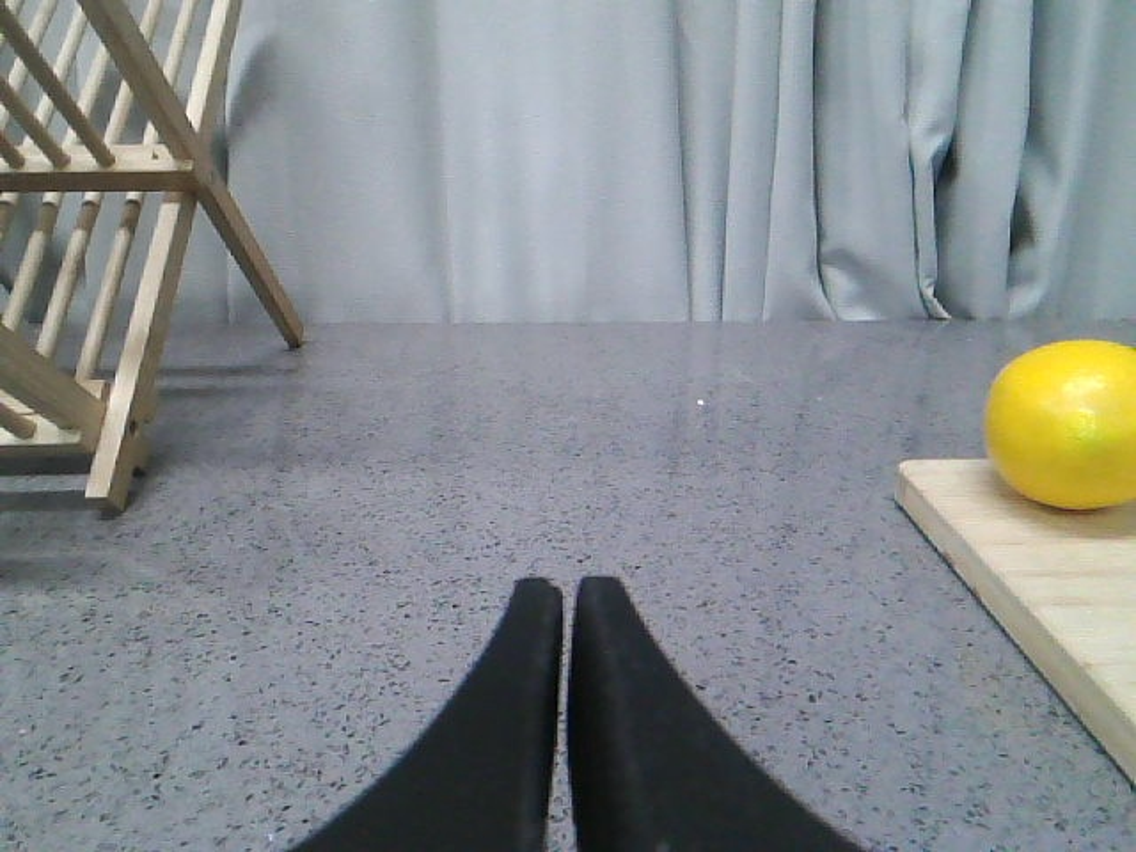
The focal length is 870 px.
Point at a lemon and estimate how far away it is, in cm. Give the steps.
Pixel: (1058, 426)
Endpoints: (1059, 341), (1059, 506)
Size in pixels = 506 − 341 = 165 px
True size ≈ 6.3 cm
Depth = focal length × true size / size in pixels = 870 × 6.3 / 165 = 33.2 cm
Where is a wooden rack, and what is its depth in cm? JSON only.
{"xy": [148, 110], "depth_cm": 41.5}
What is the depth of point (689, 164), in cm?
68.3
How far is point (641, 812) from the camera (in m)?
0.07
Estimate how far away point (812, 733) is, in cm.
25.2
